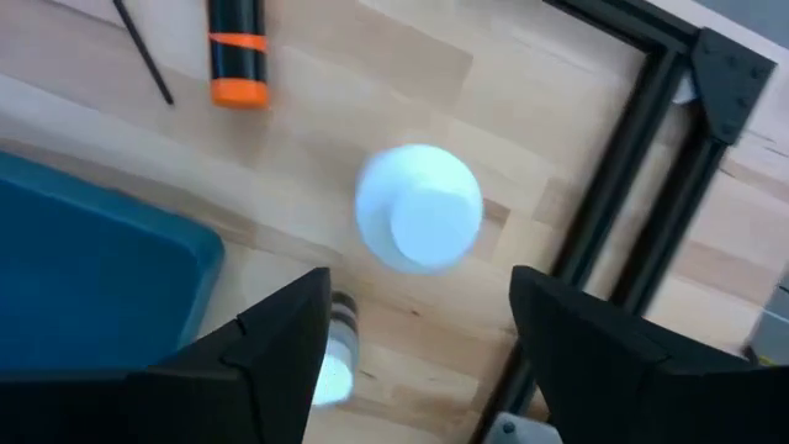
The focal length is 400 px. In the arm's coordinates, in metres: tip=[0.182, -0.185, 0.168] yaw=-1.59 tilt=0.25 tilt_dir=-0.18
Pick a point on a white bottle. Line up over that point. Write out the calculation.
White bottle: at (417, 186)
Where the gripper would land: (424, 270)
Offset right in the picture ≈ -0.003 m
Offset up in the picture ≈ 0.027 m
Picture right, in the arm's axes = (cos(yaw), sin(yaw)) = (cos(-1.59), sin(-1.59)) = (-0.019, -1.000)
Picture up, in the arm's axes = (-sin(yaw), cos(yaw)) = (1.000, -0.019)
Move = offset right × picture right + offset up × picture up = -0.003 × (-0.019, -1.000) + 0.027 × (1.000, -0.019) = (0.027, 0.002) m
Goal = tip + move = (0.182, -0.185) + (0.027, 0.002) = (0.209, -0.183) m
Length of the move = √(0.027² + 0.002²) = 0.027 m
Lined up before the move (within 0.02 m)? 0.027 ≥ 0.02, so no
